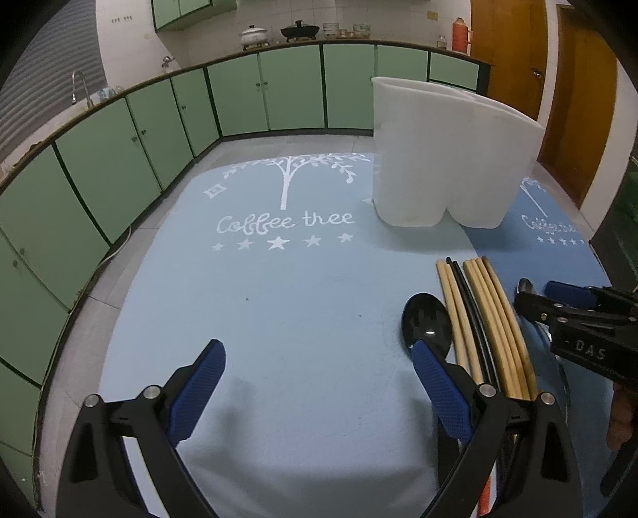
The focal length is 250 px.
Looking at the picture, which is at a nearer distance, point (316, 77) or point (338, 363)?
point (338, 363)

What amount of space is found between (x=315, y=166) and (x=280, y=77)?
1.69 m

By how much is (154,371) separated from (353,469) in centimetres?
14.5

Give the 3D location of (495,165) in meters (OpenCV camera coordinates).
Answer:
(0.146, -0.088, 0.150)

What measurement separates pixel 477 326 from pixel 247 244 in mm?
195

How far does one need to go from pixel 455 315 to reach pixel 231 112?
2.15 m

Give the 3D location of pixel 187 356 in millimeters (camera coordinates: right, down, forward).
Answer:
(-90, 59, 143)

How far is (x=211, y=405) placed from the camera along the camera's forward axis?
12.2 cm

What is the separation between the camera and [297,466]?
0.327 feet

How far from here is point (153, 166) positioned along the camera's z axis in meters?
1.13

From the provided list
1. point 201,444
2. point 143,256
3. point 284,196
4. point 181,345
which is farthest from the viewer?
point 143,256

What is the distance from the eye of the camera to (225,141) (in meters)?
1.83

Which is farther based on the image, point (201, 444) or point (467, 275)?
point (467, 275)

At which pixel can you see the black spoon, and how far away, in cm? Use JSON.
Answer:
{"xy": [425, 325], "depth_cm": 13.6}

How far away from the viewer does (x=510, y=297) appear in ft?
0.51

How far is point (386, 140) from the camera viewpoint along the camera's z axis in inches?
6.11

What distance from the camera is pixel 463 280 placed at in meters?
0.17

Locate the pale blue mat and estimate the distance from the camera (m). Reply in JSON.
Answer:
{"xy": [279, 303], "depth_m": 0.167}

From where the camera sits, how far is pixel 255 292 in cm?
17.4
